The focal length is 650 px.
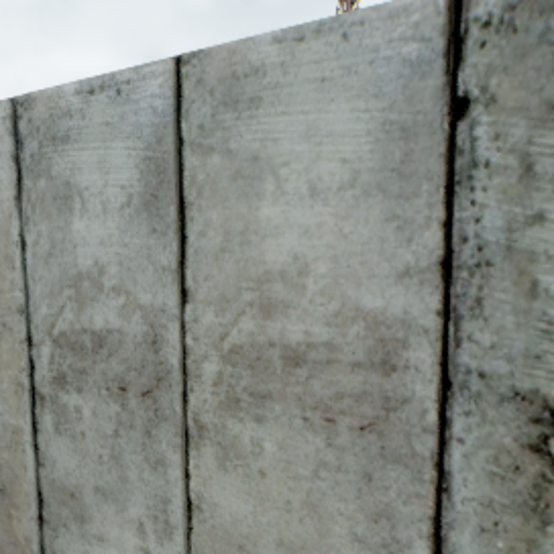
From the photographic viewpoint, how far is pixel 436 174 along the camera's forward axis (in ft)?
7.28

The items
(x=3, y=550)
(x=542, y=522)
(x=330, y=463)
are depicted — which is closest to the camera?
(x=542, y=522)

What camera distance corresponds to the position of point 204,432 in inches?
113

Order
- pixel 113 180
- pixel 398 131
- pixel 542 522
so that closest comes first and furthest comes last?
pixel 542 522
pixel 398 131
pixel 113 180

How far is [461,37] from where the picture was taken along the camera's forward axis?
7.13 feet

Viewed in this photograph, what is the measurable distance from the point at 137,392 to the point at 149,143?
115cm

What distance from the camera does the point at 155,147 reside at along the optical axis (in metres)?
3.00

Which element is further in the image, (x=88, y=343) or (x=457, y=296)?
(x=88, y=343)

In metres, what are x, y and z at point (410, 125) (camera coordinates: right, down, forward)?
(0.45, -0.50, 2.28)

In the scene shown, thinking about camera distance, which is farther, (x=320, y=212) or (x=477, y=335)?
(x=320, y=212)

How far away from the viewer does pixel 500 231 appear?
2093 mm

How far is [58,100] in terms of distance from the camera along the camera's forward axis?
3396 millimetres

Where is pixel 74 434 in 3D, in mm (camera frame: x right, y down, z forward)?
(-1085, 856, 3424)

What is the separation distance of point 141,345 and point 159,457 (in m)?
0.54

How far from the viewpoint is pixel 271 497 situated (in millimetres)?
2645

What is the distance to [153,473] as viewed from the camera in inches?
121

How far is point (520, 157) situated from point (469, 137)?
7.1 inches

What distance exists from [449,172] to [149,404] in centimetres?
175

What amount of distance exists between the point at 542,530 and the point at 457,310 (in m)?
0.76

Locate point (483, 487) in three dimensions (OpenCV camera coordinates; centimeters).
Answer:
(70, 72, 211)

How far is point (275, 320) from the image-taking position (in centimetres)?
262

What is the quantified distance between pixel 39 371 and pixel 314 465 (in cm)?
182

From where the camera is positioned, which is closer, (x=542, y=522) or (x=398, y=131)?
(x=542, y=522)
